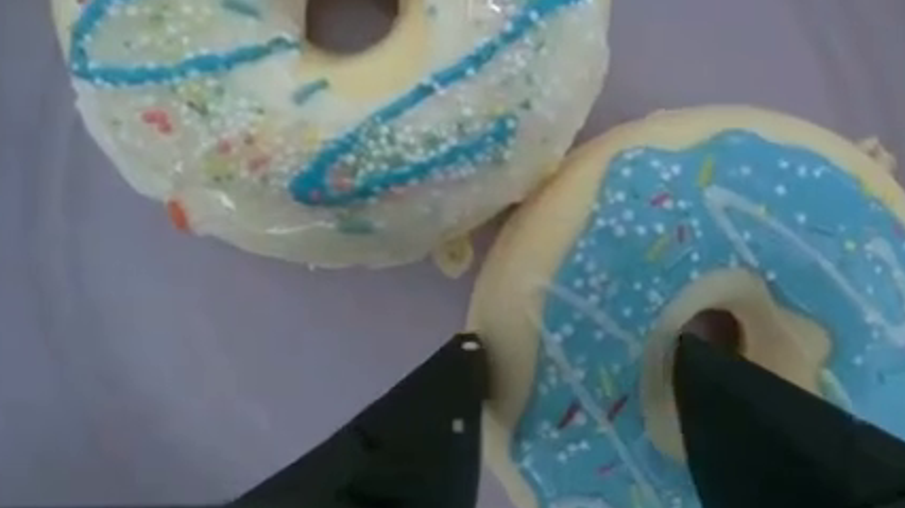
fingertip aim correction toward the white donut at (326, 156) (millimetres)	36 to the left, 33 up
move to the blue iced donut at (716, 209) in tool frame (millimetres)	19 to the right, 25 up, 0 back
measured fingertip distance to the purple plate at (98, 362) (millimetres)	88
